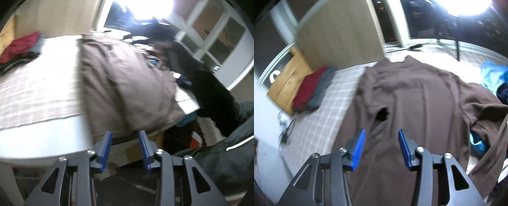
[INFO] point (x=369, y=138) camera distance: 8 in
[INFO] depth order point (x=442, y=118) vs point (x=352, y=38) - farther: Point (x=352, y=38)
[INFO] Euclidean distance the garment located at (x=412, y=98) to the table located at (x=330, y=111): 11 in
